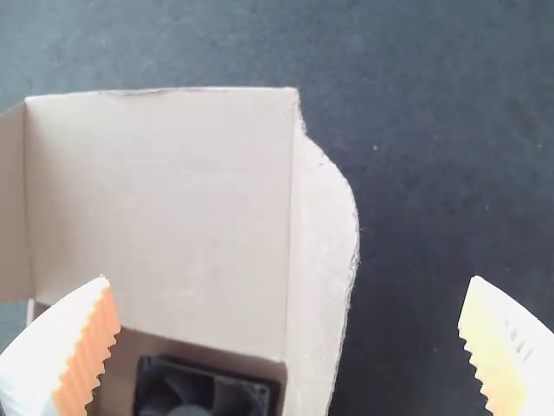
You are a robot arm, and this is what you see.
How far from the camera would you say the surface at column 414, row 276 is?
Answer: 30.5cm
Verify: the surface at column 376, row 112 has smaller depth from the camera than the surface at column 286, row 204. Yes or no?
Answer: no
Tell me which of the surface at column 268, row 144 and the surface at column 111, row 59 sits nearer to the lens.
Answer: the surface at column 268, row 144
